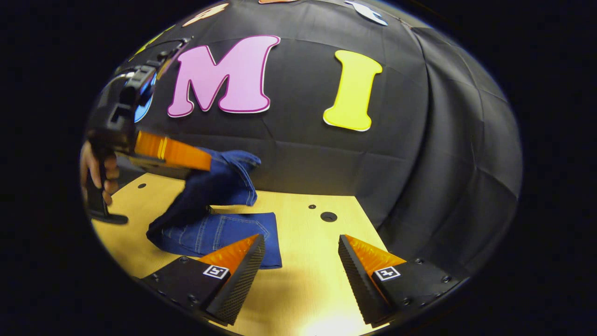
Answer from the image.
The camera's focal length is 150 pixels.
The distance between the camera and the point at (233, 216) comes out to thirty-nine centimetres.
The distance separating the point at (233, 216) and the point at (297, 59) is roughly fifty-five centimetres.
The image puts the point at (225, 143) at a depth of forty-five centimetres.
Along the camera's viewing axis, the point at (317, 159) is fifty centimetres out.
Of the point at (316, 268) and the point at (221, 273), nearest the camera position is the point at (221, 273).
The point at (327, 145) has a depth from the camera of forty-seven centimetres.
